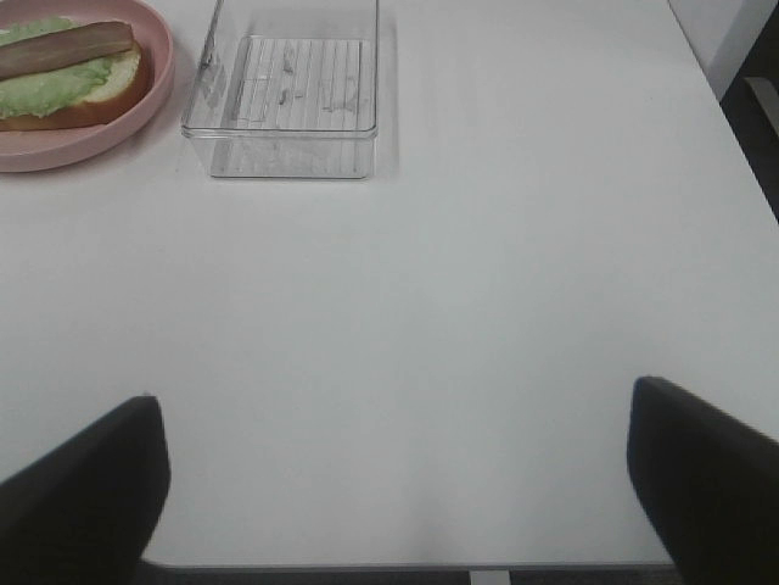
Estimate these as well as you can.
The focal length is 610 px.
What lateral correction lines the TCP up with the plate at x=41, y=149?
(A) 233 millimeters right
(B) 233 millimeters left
B
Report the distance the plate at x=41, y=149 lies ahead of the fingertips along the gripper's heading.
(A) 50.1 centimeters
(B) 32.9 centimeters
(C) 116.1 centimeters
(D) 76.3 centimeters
B
